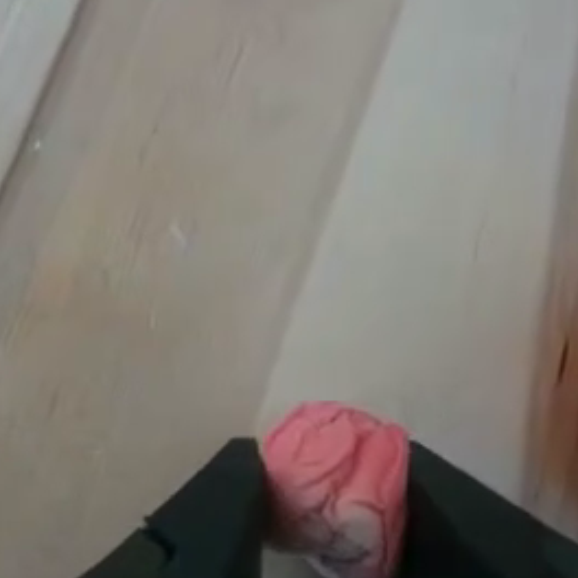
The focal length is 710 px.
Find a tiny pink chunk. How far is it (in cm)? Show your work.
Pixel: (333, 452)
Edge pixels: (327, 577), (337, 405)
Size in pixels = √((337 - 327)² + (577 - 405)²) = 172 px
True size ≈ 2.3 cm
Depth = focal length · true size / size in pixels = 710 · 2.3 / 172 = 9.5 cm
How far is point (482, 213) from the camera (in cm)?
12.1
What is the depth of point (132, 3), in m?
0.129
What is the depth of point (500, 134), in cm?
12.4
